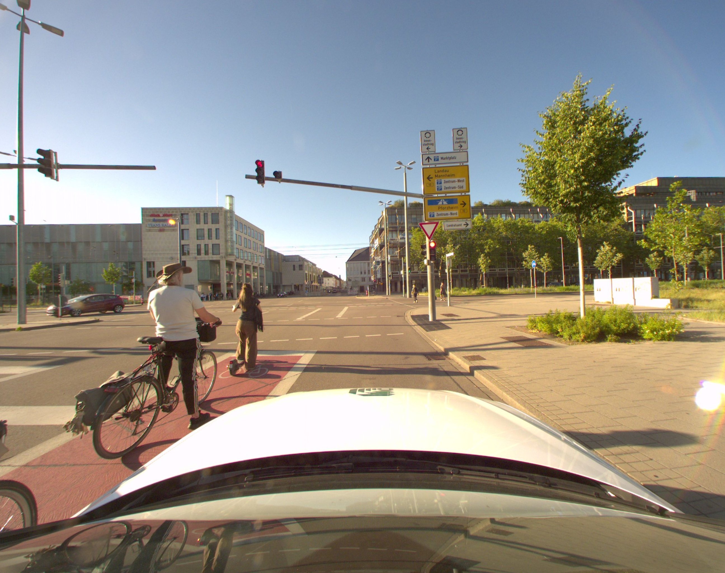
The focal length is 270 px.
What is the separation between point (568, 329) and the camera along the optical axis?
6.45 metres

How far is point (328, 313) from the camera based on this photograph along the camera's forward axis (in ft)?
50.7

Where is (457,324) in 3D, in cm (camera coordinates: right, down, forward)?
(323, 141, 978)

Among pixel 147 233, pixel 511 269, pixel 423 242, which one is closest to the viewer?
pixel 423 242

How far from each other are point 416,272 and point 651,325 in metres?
61.7

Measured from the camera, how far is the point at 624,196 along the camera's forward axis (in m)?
6.87

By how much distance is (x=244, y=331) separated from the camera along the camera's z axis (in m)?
5.10

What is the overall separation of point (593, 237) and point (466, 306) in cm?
6388

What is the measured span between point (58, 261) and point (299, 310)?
7455 centimetres

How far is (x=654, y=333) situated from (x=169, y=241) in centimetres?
7529

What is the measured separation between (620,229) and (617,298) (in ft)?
206

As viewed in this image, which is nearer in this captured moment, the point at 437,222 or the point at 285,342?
the point at 285,342

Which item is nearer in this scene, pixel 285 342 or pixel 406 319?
pixel 285 342

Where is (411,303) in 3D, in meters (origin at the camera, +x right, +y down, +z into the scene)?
(3.61, 1.49, 22.14)

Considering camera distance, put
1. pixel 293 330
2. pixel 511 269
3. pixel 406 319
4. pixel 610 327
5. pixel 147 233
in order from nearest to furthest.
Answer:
1. pixel 610 327
2. pixel 293 330
3. pixel 406 319
4. pixel 147 233
5. pixel 511 269

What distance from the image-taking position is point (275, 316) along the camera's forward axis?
46.8 ft

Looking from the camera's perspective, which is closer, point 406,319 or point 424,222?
point 424,222

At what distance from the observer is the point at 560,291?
102 ft

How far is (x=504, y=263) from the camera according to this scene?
228ft

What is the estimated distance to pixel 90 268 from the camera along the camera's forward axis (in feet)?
195

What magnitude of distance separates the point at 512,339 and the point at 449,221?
578 centimetres

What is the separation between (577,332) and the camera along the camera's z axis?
20.6 ft

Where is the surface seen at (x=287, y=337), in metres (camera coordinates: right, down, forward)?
(-2.47, 1.60, 8.33)
